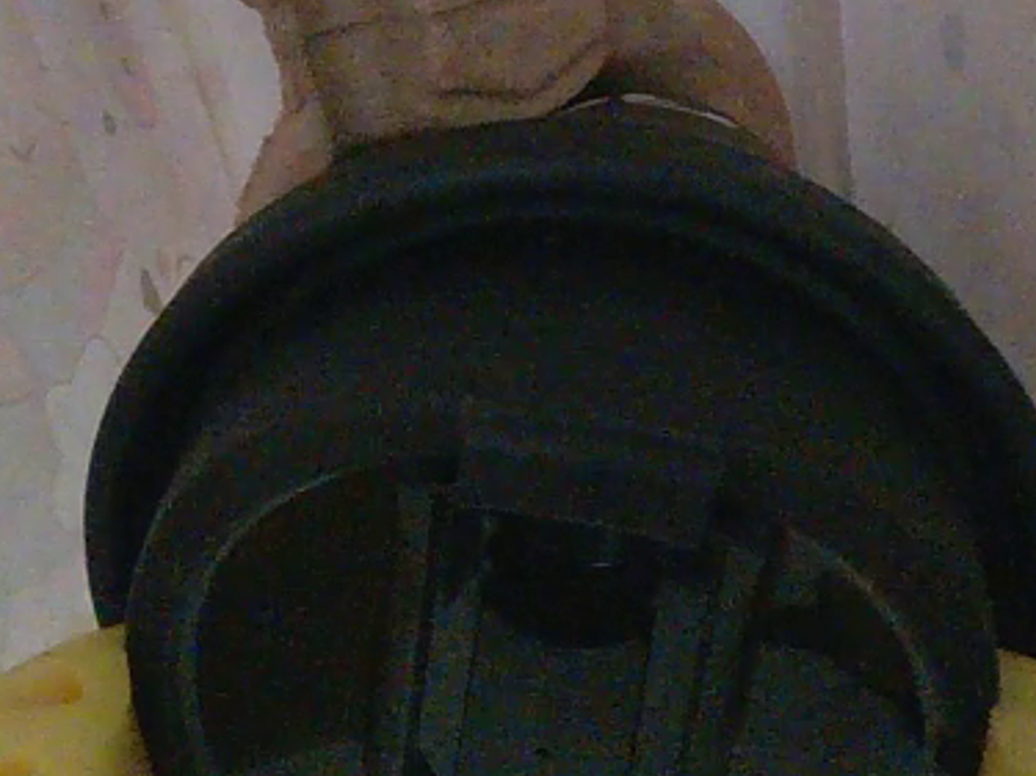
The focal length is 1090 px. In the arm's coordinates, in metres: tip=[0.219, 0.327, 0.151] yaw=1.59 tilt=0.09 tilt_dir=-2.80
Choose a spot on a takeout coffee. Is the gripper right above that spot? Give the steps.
Takeout coffee: at (589, 595)
Where the gripper would land: (568, 708)
Error right in the picture ≈ 0.002 m
Error up in the picture ≈ 0.017 m
Picture right, in the arm's axes = (cos(yaw), sin(yaw)) = (cos(1.59), sin(1.59)) = (-0.019, 1.000)
Picture up, in the arm's axes = (-sin(yaw), cos(yaw)) = (-1.000, -0.019)
Move = error right · picture right + error up · picture up = 0.002 · (-0.019, 1.000) + 0.017 · (-1.000, -0.019) = (-0.017, 0.002) m
Goal = tip + move = (0.219, 0.327) + (-0.017, 0.002) = (0.202, 0.329) m
Length of the move = √((-0.017)² + 0.002²) = 0.017 m
Lined up (within 0.02 m)? 0.017 < 0.02, so yes
